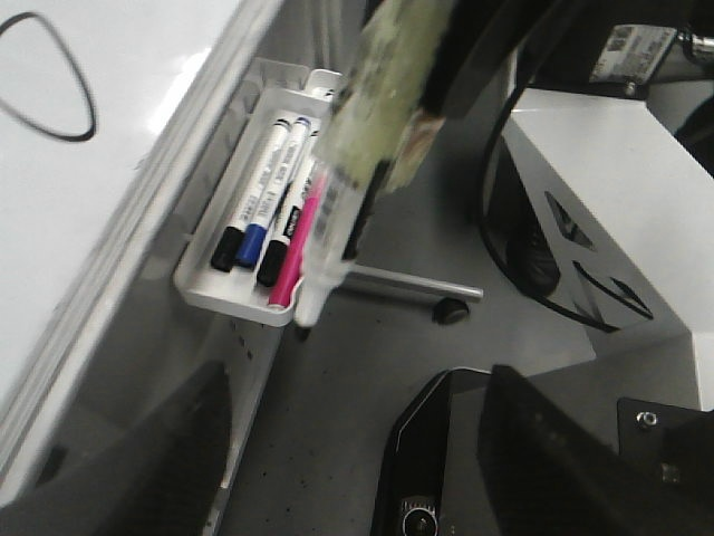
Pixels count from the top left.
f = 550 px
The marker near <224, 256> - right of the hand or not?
No

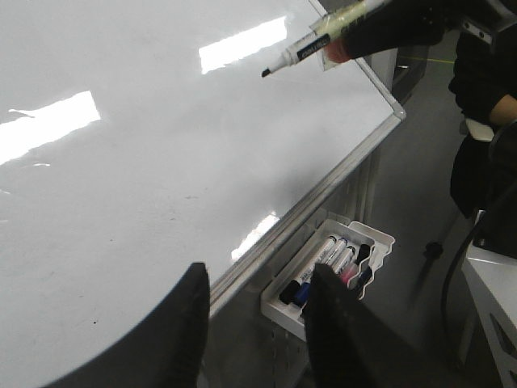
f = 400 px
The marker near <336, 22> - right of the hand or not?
Yes

